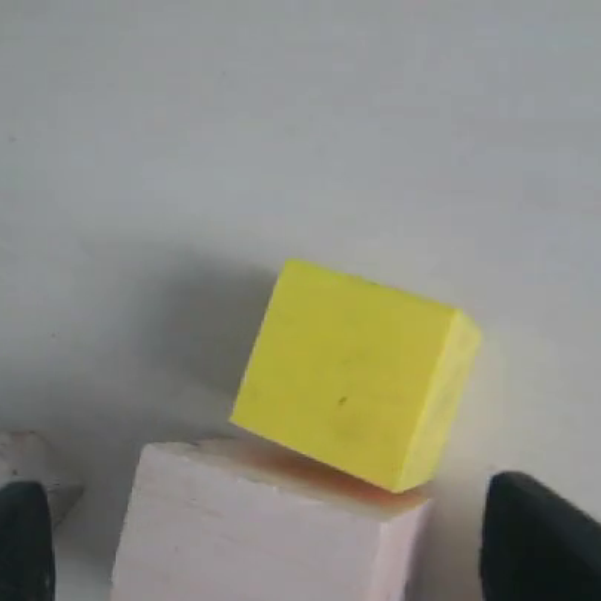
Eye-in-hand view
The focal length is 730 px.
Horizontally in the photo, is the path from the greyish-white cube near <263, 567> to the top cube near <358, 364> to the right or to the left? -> Right
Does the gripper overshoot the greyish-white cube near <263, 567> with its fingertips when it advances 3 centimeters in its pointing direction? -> No
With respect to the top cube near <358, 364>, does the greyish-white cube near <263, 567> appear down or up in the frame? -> Down
